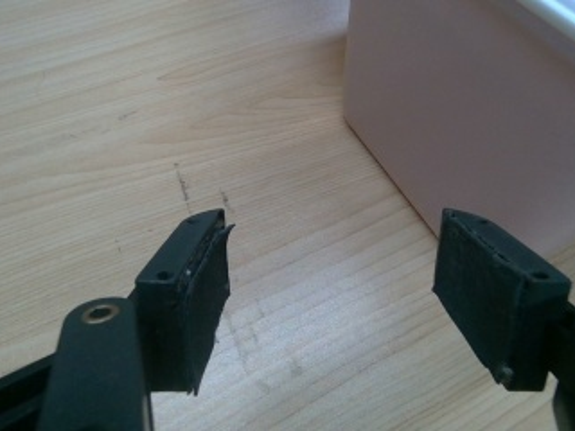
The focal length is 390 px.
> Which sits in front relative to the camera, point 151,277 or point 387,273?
Point 151,277
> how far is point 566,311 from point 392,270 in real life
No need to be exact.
13 cm
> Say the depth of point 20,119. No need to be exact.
26 cm
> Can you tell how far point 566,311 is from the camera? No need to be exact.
7 cm
